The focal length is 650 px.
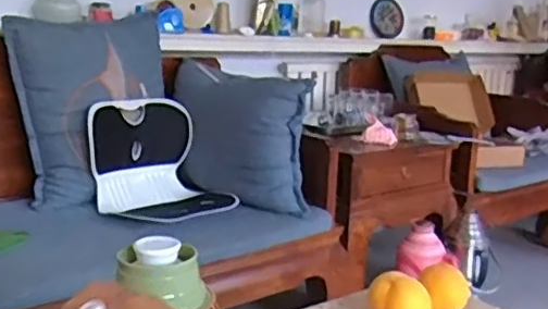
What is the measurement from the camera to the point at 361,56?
8.900ft

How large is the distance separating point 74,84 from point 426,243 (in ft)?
3.706

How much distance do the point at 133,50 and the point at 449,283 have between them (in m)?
1.249

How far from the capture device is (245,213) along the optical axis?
71.49 inches

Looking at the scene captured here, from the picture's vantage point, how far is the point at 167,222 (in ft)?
5.749

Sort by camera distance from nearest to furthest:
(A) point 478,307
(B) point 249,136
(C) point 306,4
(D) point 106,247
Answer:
1. (A) point 478,307
2. (D) point 106,247
3. (B) point 249,136
4. (C) point 306,4

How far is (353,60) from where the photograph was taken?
2.718 meters

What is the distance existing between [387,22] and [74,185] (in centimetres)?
160.6

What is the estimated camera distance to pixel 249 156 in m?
1.883

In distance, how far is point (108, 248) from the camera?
1.666 metres

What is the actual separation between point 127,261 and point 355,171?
144.5 cm

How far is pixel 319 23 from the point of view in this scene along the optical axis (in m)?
2.623

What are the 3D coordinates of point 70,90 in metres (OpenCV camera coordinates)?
(-0.559, -0.174, 1.781)

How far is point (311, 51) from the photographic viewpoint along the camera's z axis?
8.449 feet

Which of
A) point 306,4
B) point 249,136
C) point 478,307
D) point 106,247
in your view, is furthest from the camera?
point 306,4

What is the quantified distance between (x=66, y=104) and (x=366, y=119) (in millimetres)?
984

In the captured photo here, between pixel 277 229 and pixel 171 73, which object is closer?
pixel 277 229

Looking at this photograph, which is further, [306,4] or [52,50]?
[306,4]

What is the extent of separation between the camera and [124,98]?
6.200ft

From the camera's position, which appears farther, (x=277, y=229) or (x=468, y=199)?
(x=468, y=199)

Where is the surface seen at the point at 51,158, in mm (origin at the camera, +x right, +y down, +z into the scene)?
(-620, 11, 1812)

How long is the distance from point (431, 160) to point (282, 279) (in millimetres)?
710

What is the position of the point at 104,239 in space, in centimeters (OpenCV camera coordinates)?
(-43.9, 22.1, 168.5)
